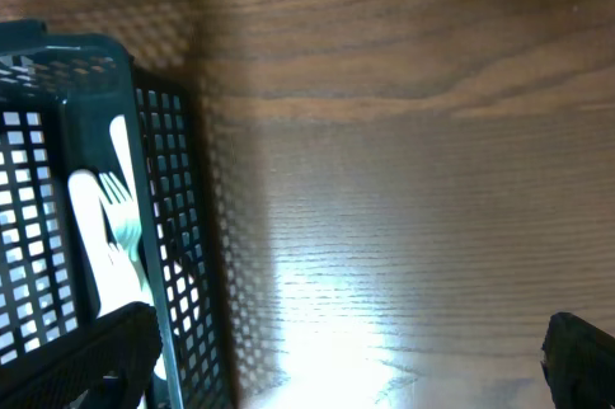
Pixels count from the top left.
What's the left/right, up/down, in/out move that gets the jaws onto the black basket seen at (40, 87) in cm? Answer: left: 19.7 cm, up: 2.2 cm, forward: 18.9 cm
